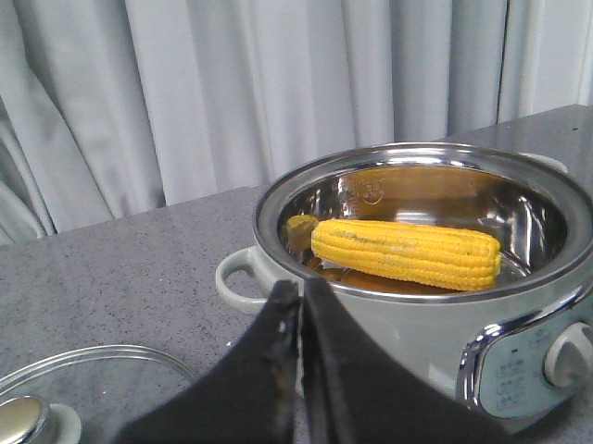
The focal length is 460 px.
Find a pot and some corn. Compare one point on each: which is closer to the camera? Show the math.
Pot: at (505, 349), depth ≈ 24.6 cm
Corn: at (437, 256), depth ≈ 35.6 cm
Compare the depths: 24.6 < 35.6
Closer: pot
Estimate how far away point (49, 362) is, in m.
0.430
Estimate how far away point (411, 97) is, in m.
0.816
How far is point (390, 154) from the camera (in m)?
0.439
